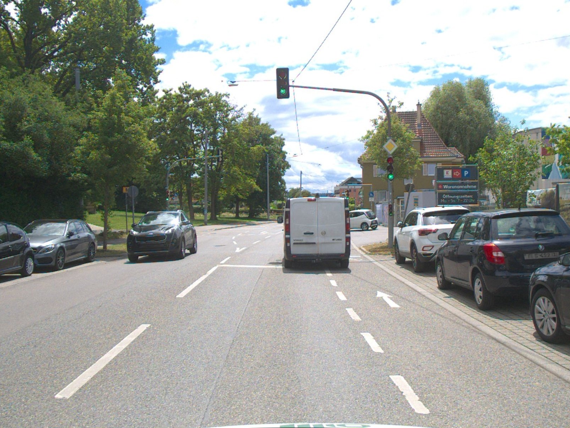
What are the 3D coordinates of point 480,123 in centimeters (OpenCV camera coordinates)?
(2503, -1098, 7318)

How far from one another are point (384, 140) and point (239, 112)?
58.5 m

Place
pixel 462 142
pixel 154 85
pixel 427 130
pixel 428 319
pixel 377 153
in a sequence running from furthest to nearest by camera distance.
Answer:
pixel 462 142
pixel 427 130
pixel 154 85
pixel 377 153
pixel 428 319

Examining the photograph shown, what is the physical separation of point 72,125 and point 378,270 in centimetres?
1504

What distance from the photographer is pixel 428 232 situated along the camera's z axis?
14113mm

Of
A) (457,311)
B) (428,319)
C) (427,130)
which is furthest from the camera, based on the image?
(427,130)

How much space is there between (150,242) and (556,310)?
15126 millimetres

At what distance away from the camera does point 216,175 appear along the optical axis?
2919 inches

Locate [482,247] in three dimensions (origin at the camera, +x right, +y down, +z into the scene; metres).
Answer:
(3.07, 0.50, 8.88)

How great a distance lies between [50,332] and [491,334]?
18.9 ft

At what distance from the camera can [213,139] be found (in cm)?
7515

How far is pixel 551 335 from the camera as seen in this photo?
22.1 feet

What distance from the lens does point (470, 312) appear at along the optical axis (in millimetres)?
8731

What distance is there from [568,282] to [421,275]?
7651mm

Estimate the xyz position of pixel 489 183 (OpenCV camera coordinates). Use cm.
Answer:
(810, -115, 2260)

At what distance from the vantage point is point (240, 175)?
7633 centimetres

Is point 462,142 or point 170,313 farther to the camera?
point 462,142

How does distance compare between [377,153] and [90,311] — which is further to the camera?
[377,153]

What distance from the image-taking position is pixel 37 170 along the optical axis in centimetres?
2188

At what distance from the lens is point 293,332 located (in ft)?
24.5

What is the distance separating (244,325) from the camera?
25.7ft

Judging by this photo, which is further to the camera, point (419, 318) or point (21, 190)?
point (21, 190)

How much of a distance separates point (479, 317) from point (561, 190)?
2055 centimetres
